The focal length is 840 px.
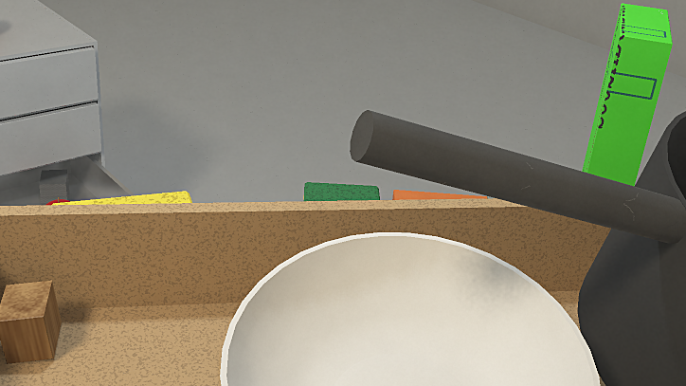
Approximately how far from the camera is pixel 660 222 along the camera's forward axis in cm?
39.4

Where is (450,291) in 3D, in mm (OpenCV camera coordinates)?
(60, 55, 468)

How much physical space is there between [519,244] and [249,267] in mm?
188

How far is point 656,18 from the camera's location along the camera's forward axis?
0.643m

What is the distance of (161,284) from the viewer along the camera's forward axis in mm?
559

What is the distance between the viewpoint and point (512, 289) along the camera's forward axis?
1.489 feet

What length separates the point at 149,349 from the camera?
20.77 inches

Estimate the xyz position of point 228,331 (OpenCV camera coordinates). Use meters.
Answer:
(-0.055, 0.067, 0.411)

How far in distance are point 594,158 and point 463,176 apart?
0.323 meters

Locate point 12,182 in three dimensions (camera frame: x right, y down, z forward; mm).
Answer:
(-653, -21, 1666)

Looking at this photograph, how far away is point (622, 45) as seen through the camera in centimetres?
60.2

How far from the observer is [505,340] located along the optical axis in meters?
0.451

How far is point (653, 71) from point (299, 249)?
28.3 cm

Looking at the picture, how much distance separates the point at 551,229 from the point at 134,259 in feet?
0.933

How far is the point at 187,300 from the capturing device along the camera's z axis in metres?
0.568

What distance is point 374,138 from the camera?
338 mm
